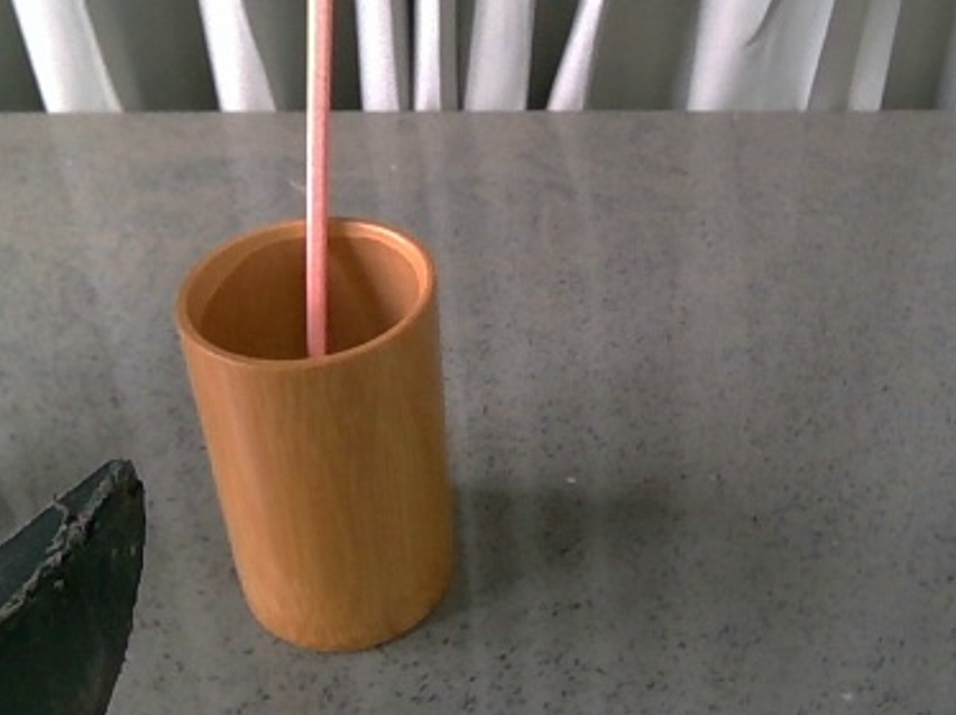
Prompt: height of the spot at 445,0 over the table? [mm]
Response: 83 millimeters

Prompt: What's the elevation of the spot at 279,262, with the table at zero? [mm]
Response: 118 millimeters

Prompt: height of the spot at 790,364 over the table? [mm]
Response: 0 millimeters

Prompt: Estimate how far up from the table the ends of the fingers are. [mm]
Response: 237 millimeters

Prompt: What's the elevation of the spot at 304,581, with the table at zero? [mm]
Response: 38 millimeters

